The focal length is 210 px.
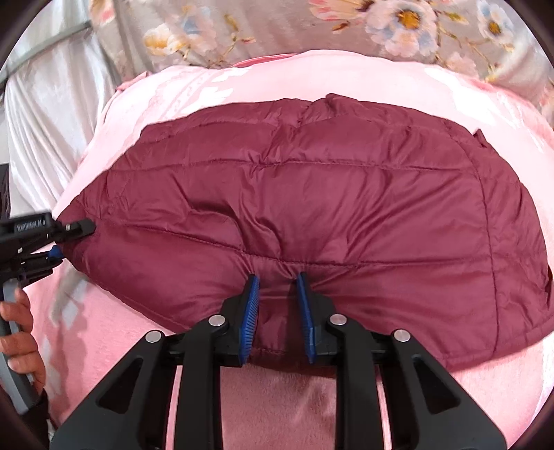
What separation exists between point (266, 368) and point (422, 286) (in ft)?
0.338

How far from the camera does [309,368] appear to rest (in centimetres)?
10.1

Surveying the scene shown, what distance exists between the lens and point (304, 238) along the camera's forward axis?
0.124 metres

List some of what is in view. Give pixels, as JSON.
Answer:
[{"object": "pink blanket", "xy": [485, 103]}]

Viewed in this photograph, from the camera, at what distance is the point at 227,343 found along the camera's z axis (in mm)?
66

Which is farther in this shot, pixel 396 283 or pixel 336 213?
pixel 336 213

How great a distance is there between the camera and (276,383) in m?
0.099

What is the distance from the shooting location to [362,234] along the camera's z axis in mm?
119

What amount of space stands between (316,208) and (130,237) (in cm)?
15.3

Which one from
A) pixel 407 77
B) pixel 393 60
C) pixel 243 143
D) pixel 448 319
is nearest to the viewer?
pixel 448 319

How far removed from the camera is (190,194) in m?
0.154

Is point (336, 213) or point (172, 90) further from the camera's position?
point (172, 90)

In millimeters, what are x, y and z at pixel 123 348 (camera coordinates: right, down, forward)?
(-129, 105, 121)

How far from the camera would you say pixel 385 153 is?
0.452ft

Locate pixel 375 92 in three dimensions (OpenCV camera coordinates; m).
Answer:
(0.172, -0.229, 0.289)

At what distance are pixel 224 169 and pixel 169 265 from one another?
8.1cm

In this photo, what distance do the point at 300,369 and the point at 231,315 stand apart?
0.196 feet

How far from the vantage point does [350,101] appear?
0.174 meters
